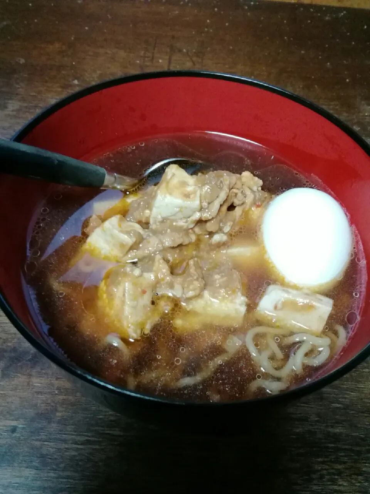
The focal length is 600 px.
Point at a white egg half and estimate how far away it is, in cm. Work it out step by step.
Location: (307, 236)
Endpoints: (288, 190), (326, 283)
Size in the image = sqrt((326 - 288)**2 + (283 - 190)**2) = 100 px
Actual size ~ 4.8 cm
Depth = focal length * actual size / size in the image = 600 * 4.8 / 100 = 28.8 cm
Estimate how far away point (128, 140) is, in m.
0.330
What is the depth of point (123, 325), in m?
0.267
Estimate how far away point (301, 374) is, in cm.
26.0
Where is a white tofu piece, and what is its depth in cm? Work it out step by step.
Location: (294, 310)
Endpoints: (259, 303), (328, 315)
Size in the image = sqrt((328 - 259)**2 + (315 - 303)**2) = 70 px
Actual size ~ 3.2 cm
Depth = focal length * actual size / size in the image = 600 * 3.2 / 70 = 27.4 cm
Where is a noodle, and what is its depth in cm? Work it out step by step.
Location: (211, 365)
Endpoints: (176, 387), (241, 342)
Size in the image = sqrt((241 - 176)**2 + (387 - 342)**2) = 79 px
Actual size ~ 3.5 cm
Depth = focal length * actual size / size in the image = 600 * 3.5 / 79 = 26.6 cm
